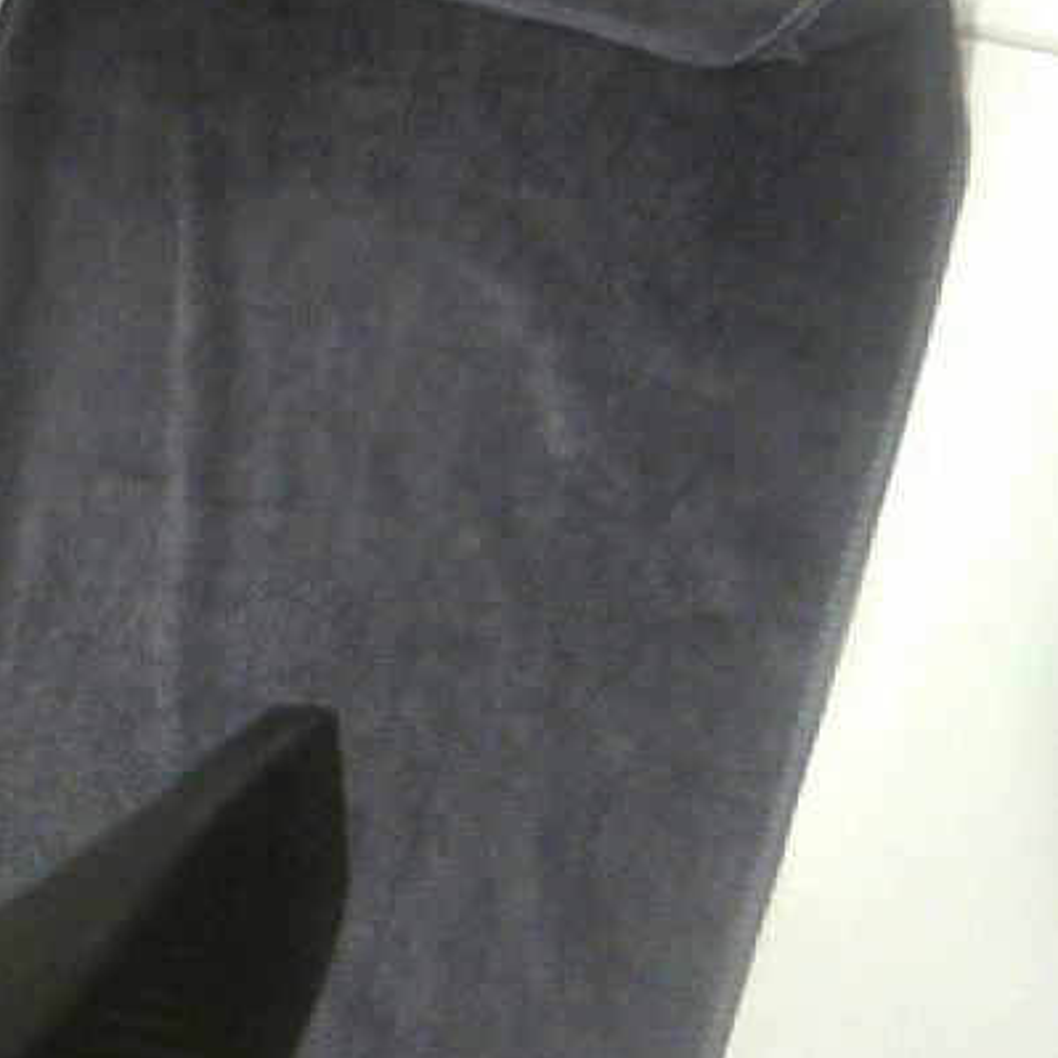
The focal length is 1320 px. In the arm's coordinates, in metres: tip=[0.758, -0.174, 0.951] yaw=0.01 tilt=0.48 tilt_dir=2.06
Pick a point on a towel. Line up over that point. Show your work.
Towel: pixel (399, 446)
Where the gripper would land: (899, 616)
Gap right in the image ≈ -0.142 m
Gap up in the image ≈ 0.045 m
Image right, in the arm's axes = (cos(yaw), sin(yaw)) = (cos(0.01), sin(0.01)) = (1.000, 0.010)
Image up, in the arm's axes = (-sin(yaw), cos(yaw)) = (-0.010, 1.000)
Move = gap right * image right + gap up * image up = -0.142 * (1.000, 0.010) + 0.045 * (-0.010, 1.000) = (-0.142, 0.044) m
Target = tip + move = (0.758, -0.174) + (-0.142, 0.044) = (0.616, -0.130) m
Length of the move = sqrt((-0.142)^2 + 0.044^2) = 0.149 m
Already lined up (within 0.02 m)? 0.149 >= 0.02, so no
